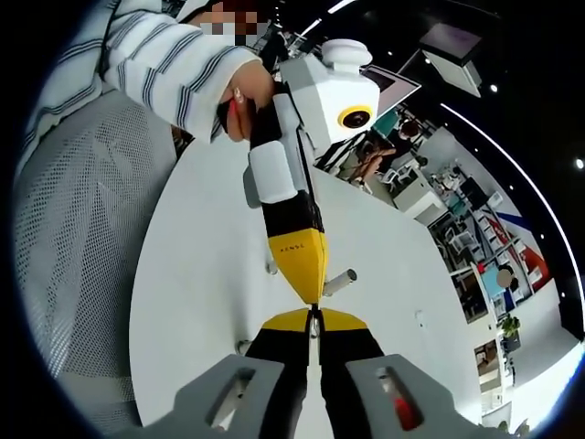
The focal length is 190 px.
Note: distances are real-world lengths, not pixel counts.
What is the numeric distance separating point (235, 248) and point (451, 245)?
15.924 feet

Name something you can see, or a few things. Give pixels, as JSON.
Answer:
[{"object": "thin cotter pin", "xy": [314, 326]}]

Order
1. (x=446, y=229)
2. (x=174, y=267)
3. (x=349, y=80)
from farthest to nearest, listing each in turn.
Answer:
(x=446, y=229), (x=174, y=267), (x=349, y=80)

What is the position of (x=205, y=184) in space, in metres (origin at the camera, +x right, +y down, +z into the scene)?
(-0.168, -0.066, 0.290)

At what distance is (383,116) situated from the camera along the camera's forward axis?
4.938ft

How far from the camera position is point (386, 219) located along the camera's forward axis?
25.06 inches

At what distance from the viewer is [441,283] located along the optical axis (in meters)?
0.64

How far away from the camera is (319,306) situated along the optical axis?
27.7cm

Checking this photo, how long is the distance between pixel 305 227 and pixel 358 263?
0.33 metres

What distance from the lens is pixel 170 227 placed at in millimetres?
213

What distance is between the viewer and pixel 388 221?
25.03 inches

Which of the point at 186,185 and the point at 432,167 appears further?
the point at 432,167

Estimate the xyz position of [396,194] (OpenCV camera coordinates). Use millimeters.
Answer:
(1747, -567, 3420)

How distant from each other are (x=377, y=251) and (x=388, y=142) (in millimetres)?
1546

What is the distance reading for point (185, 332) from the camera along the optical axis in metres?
0.15

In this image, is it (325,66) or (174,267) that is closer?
(325,66)

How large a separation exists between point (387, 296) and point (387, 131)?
5.339 feet

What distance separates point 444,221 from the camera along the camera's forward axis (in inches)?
149.92
